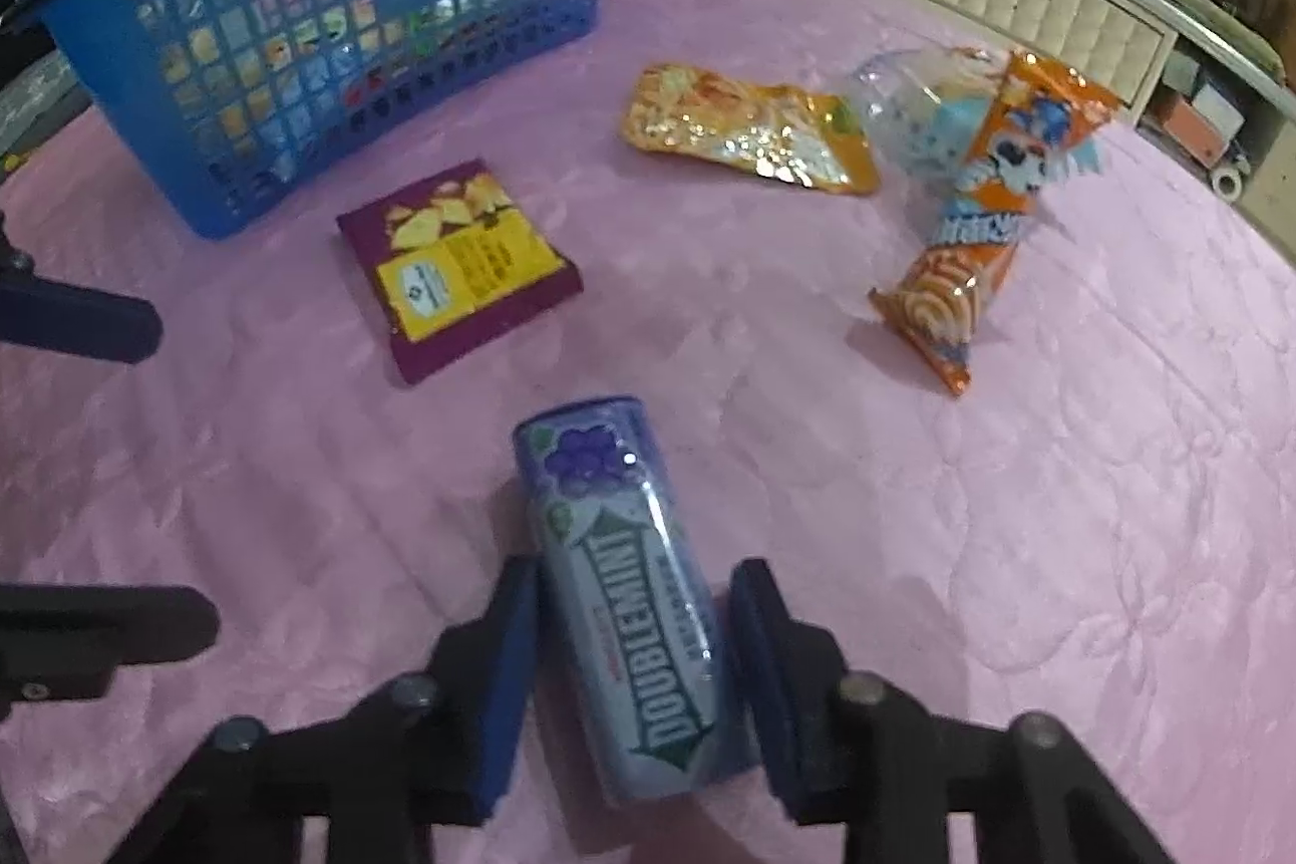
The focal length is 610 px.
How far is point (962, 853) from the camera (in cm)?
9.4
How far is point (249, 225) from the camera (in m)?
0.19
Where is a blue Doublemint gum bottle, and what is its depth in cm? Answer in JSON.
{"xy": [628, 608], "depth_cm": 10.9}
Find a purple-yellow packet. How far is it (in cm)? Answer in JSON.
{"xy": [457, 262], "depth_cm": 16.6}
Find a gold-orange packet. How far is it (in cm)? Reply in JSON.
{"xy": [748, 131], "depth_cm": 20.2}
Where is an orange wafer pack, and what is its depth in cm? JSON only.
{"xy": [984, 237], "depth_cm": 14.0}
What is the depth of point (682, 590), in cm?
11.1
